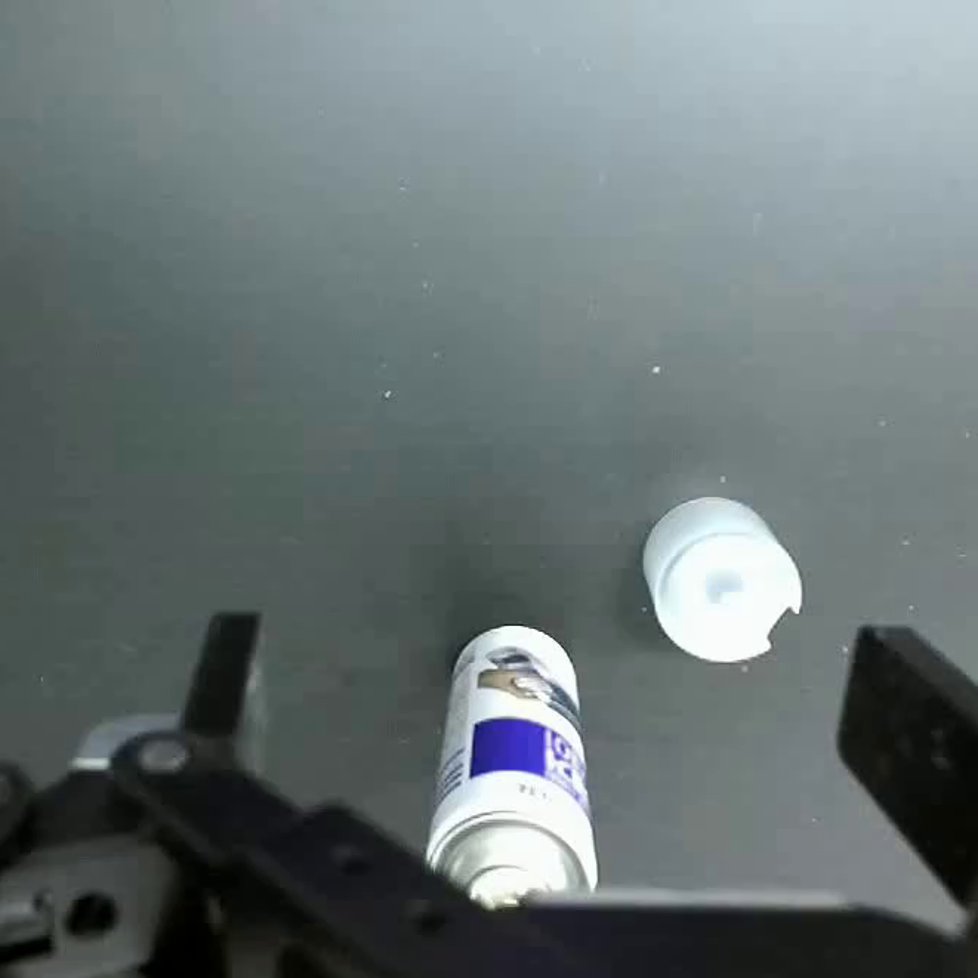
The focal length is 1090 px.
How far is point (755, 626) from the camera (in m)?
0.465
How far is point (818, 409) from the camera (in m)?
0.479
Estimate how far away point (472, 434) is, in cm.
50.6
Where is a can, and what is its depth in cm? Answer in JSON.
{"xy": [511, 823], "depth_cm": 37.4}
